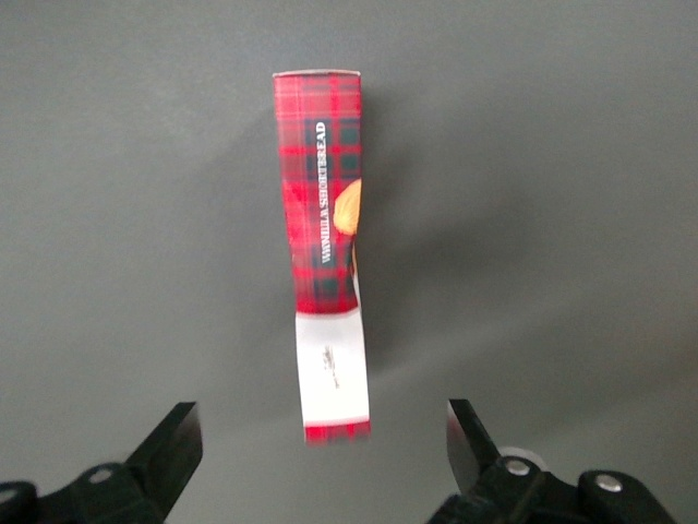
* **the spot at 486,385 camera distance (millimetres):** 372
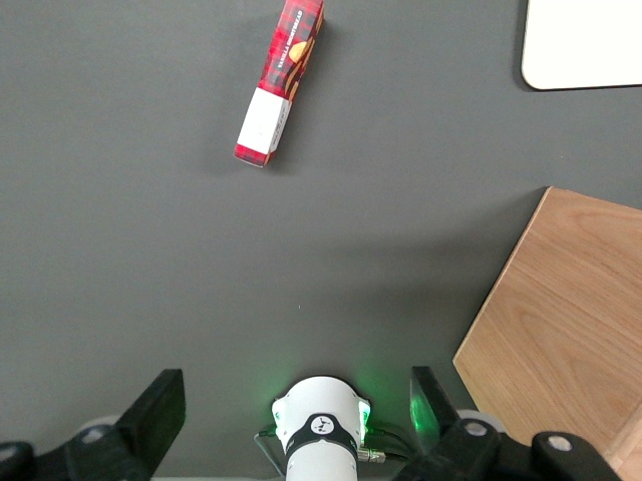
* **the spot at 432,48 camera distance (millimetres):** 554
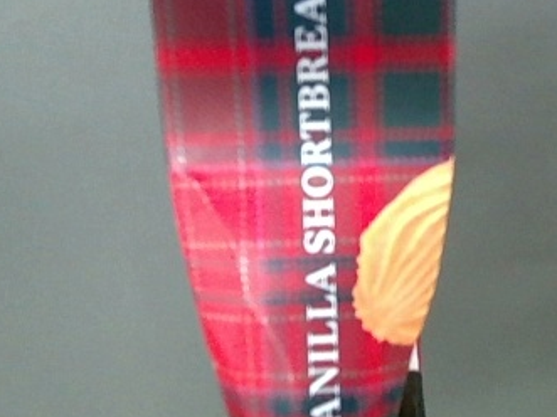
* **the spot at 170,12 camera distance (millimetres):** 85
